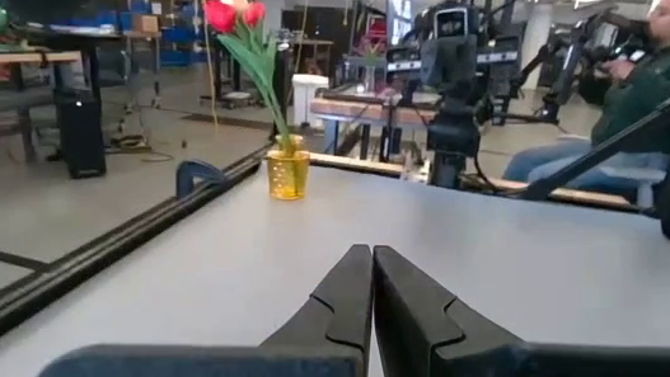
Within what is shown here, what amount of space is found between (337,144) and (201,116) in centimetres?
374.4

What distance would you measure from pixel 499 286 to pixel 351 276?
44.9cm

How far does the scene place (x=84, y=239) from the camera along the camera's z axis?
2271 millimetres

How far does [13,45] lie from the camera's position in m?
3.170

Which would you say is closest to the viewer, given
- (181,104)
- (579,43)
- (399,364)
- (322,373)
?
(322,373)

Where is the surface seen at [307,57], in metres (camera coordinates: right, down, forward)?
(-0.339, -1.585, 5.011)

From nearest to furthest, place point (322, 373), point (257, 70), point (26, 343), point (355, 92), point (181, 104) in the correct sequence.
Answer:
point (322, 373) < point (26, 343) < point (257, 70) < point (355, 92) < point (181, 104)

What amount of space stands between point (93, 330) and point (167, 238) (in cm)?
17.9

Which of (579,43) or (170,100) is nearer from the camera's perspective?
(579,43)

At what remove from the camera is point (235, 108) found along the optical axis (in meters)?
5.657

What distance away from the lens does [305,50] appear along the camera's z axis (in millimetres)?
4992

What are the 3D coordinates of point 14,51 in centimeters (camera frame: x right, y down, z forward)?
(-233.5, -100.1, 299.6)

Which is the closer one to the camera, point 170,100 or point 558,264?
point 558,264

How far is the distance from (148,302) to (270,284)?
0.125m

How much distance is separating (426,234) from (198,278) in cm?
31.7

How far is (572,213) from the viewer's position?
697 millimetres

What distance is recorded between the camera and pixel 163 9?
16.266 feet

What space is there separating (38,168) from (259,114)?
2704mm

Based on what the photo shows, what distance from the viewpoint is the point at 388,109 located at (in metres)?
1.731

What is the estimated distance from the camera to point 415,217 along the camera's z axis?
25.34 inches

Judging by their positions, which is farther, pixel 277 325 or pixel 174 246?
pixel 174 246

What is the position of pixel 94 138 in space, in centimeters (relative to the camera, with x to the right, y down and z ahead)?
(-182.2, -37.6, 311.7)

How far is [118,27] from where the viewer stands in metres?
4.045
